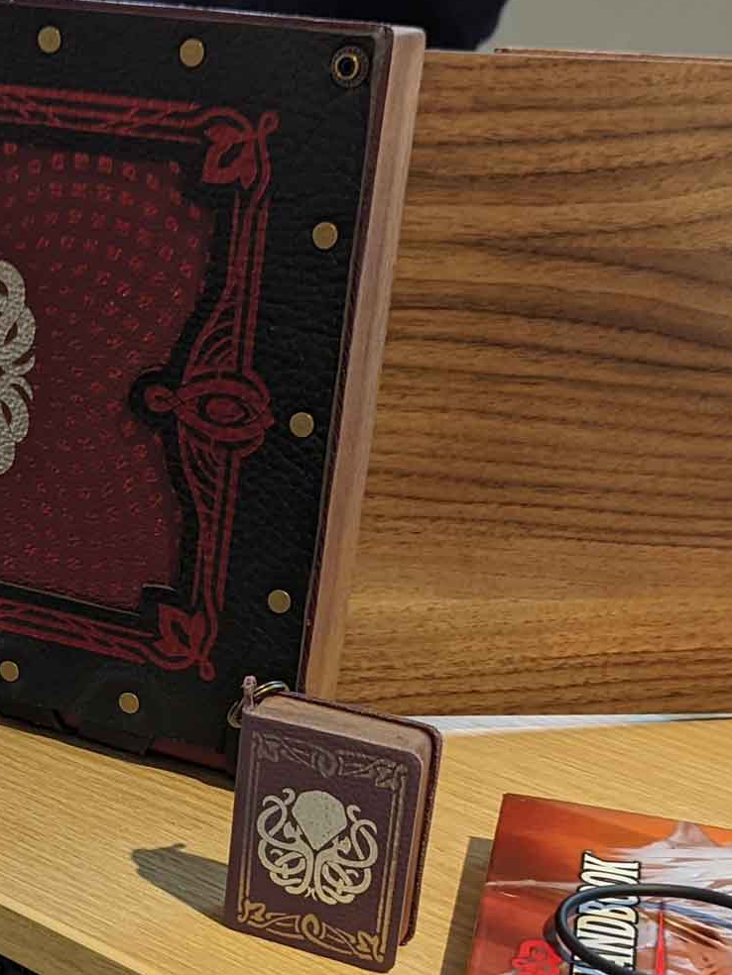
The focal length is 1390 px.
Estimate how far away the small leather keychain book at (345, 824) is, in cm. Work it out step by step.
Opposite edges: (332, 703), (332, 959)
Real span ≈ 8.9 cm
Apparent span = 959 - 703 = 256 px
Distance = focal length × real span / apparent span = 1390 × 8.9 / 256 = 48.3 cm
